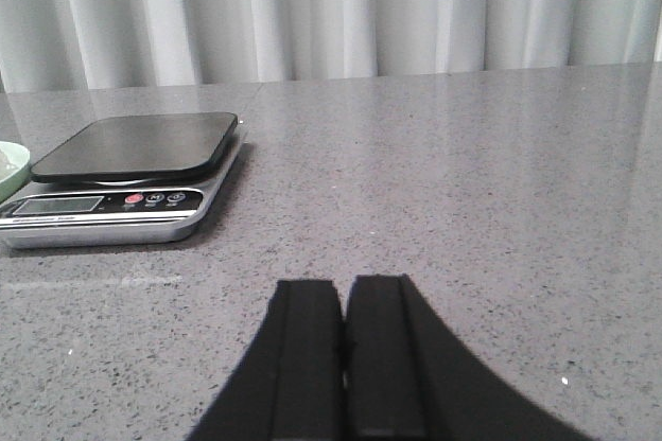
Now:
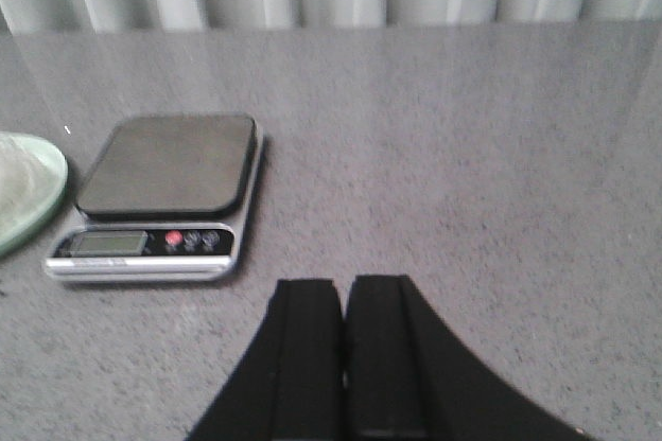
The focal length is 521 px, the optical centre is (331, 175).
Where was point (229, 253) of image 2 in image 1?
[196, 208]
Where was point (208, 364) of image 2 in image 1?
[156, 311]
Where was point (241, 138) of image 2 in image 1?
[221, 125]
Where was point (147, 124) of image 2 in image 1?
[123, 120]
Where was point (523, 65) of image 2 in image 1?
[516, 92]
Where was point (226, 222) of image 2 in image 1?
[196, 186]
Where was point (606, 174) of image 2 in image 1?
[619, 154]
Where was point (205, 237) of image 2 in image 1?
[169, 197]
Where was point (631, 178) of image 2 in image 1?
[648, 156]
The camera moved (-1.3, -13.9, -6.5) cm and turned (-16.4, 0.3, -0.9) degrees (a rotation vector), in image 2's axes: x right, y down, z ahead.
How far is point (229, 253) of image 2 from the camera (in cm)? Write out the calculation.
Same point in image 1: (196, 208)
Lens distortion: small
With the camera's turn undone = (196, 208) rotated by (16.4, -0.3, 0.9) degrees = (190, 55)
Parallax in y = 55 - 253 = -198 px
Pixels from centre = 55 - 175 = -120 px
Depth = (focal length * move down - pixels from centre * move ahead) / parallax = (521 * (-13.9) - (-120) * (-6.5)) / (-198) = (-7241.9 - 780) / (-198) = -8021.9 / (-198) = 40.5 cm
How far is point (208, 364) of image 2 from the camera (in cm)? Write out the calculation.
Same point in image 1: (156, 311)
Lens distortion: small
With the camera's turn undone = (156, 311) rotated by (16.4, -0.3, 0.9) degrees = (158, 156)
Parallax in y = 156 - 364 = -208 px
Pixels from centre = 156 - 175 = -19 px
Depth = (focal length * move down - pixels from centre * move ahead) / parallax = (521 * (-13.9) - (-19) * (-6.5)) / (-208) = (-7241.9 - 123.5) / (-208) = -7365.4 / (-208) = 35.4 cm
